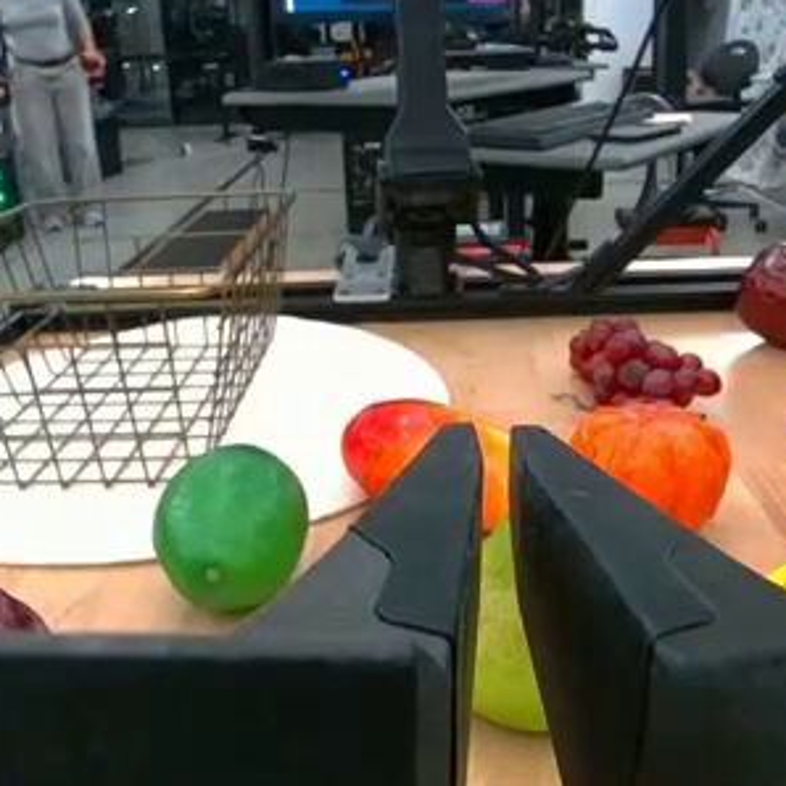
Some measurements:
A grasp on the green lime at column 230, row 526 requires a jaw opening of about 7cm.
The green lime at column 230, row 526 lies at roughly 35cm from the camera.
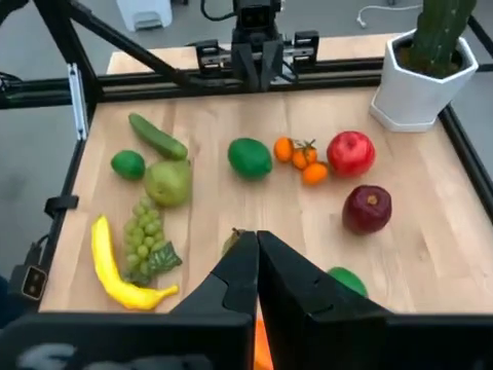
A grasp on the pear at column 166, row 180 requires a jaw opening of about 8cm.
The apple at column 368, row 205 lies at roughly 48cm from the camera.
